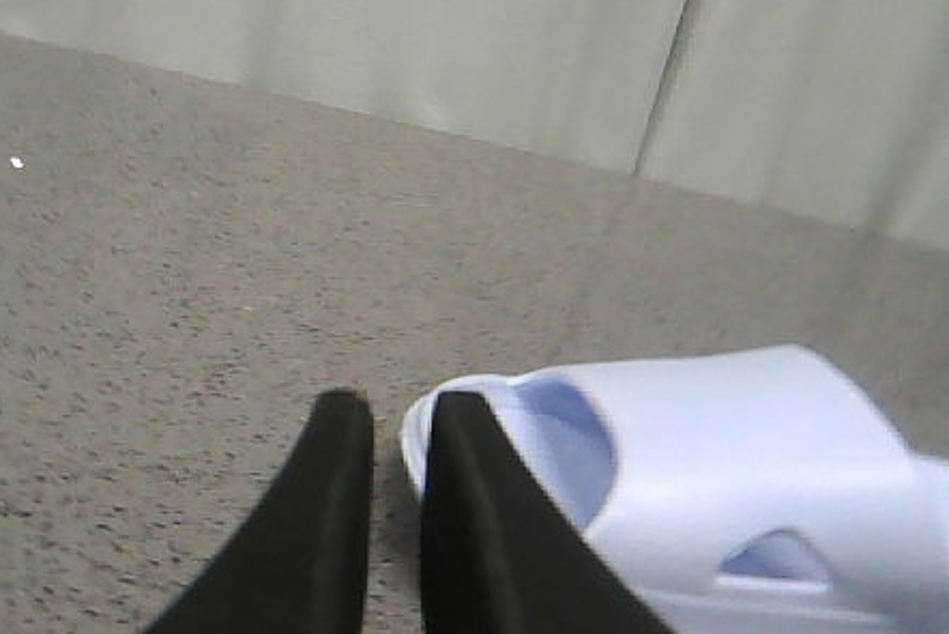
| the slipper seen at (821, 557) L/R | Right. |
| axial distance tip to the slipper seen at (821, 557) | 11 centimeters. |
